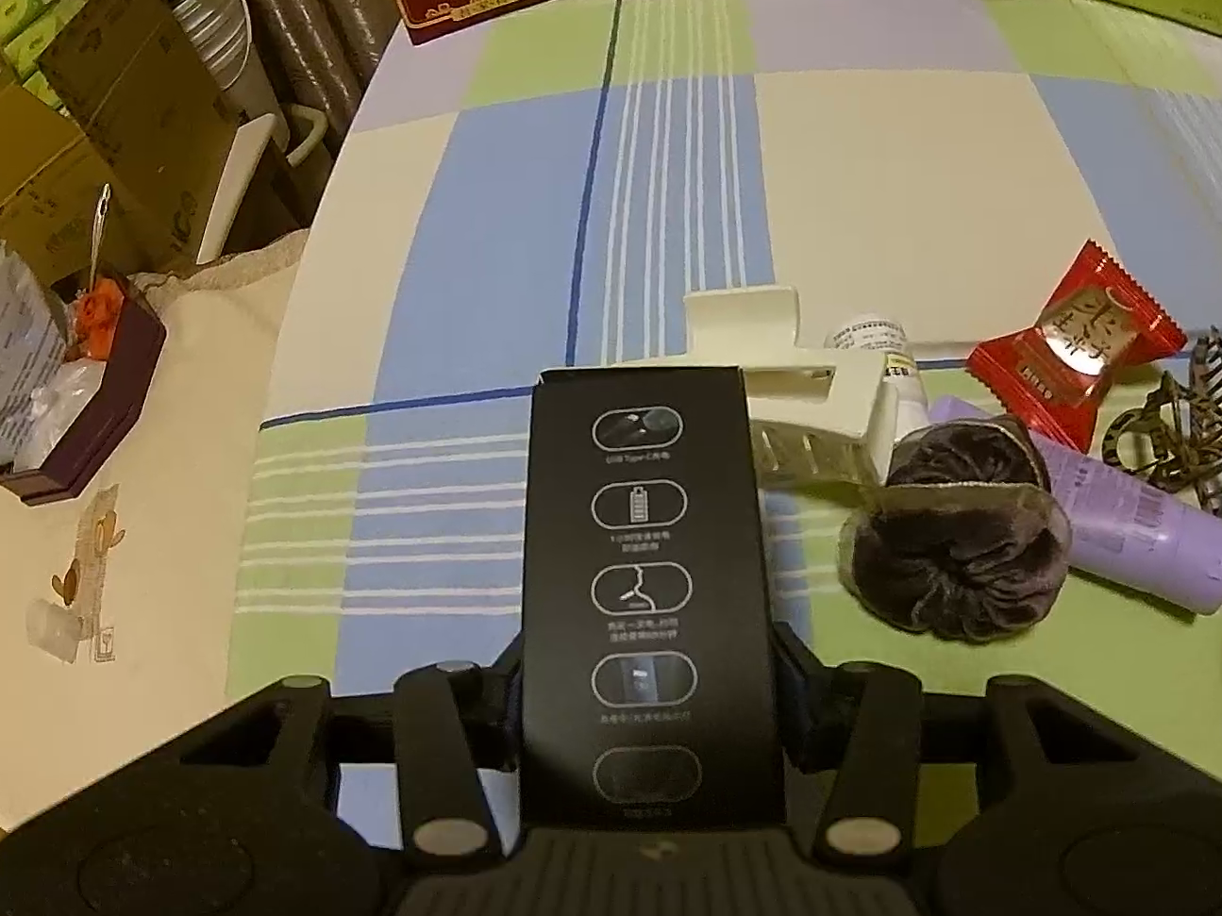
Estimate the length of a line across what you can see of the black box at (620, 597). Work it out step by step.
Physical size ≈ 3.9 cm
Edges: (523, 597), (767, 597)
Apparent size = 767 − 523 = 244 px
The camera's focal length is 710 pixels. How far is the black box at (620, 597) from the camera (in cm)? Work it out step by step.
Distance = focal length × physical size ÷ apparent size = 710 × 3.9 ÷ 244 = 11.3 cm
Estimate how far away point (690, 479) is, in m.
0.118
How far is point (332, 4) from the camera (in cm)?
104.1
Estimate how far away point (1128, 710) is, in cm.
16.0
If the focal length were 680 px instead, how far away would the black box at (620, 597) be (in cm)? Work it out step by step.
Distance = focal length × physical size ÷ apparent size = 680 × 3.9 ÷ 244 = 10.9 cm
